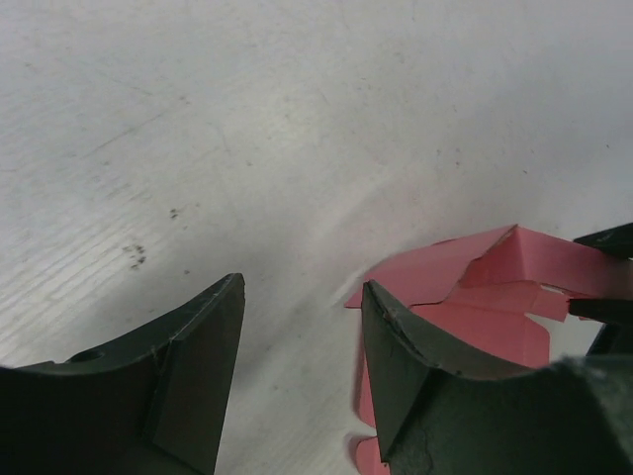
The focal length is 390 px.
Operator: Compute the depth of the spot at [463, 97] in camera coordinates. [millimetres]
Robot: 283 millimetres.
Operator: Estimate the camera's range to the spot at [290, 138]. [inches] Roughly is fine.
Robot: 9 inches.
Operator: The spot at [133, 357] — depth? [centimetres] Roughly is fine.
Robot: 7 centimetres.
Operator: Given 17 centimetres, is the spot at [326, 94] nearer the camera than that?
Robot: No.
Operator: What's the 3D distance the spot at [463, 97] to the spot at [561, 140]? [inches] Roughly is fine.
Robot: 5 inches.
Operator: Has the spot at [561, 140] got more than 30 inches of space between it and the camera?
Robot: No.
